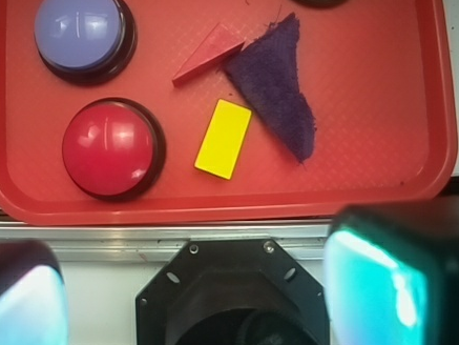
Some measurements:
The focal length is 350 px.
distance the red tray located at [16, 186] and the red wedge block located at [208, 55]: Around 19.5 cm.
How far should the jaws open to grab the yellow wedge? Something like 3.1 cm.
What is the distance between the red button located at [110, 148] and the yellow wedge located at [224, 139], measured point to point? It's about 9.1 cm.
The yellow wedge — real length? I'd guess 6.3 cm.
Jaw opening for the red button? Around 7.4 cm, I'd say.
